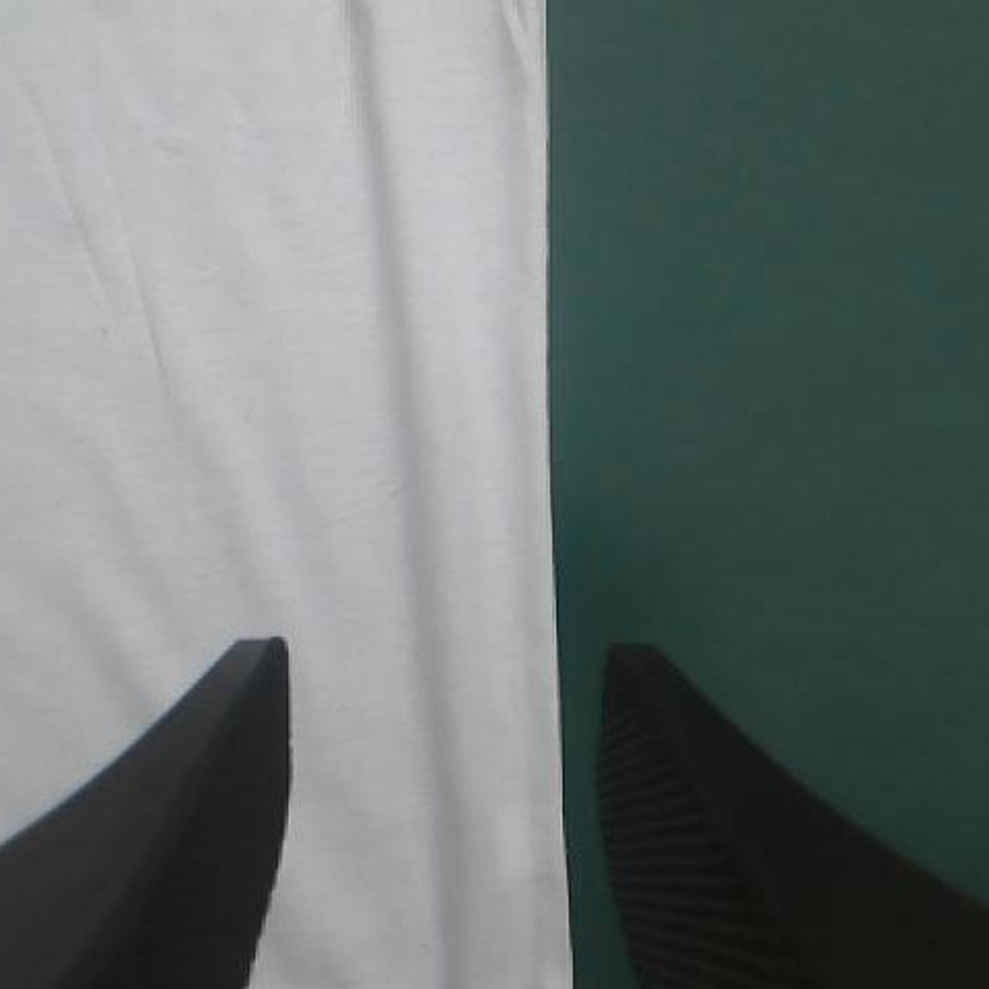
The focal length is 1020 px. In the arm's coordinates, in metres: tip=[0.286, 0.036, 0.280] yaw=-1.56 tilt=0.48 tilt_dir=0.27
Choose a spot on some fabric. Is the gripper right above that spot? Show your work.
Fabric: pixel (161, 287)
Spot straight below the gripper: (515, 613)
Offset right in the picture ≈ -0.116 m
Offset up in the picture ≈ 0.102 m
Picture right, in the arm's axes = (cos(yaw), sin(yaw)) = (cos(-1.56), sin(-1.56)) = (0.011, -1.000)
Picture up, in the arm's axes = (-sin(yaw), cos(yaw)) = (1.000, 0.011)
Move = offset right × picture right + offset up × picture up = -0.116 × (0.011, -1.000) + 0.102 × (1.000, 0.011) = (0.101, 0.117) m
New position = tip + move = (0.286, 0.036) + (0.101, 0.117) = (0.387, 0.153) m
Distance to move = √(0.101² + 0.117²) = 0.155 m
Lined up (within 0.02 m)? 0.155 ≥ 0.02, so no
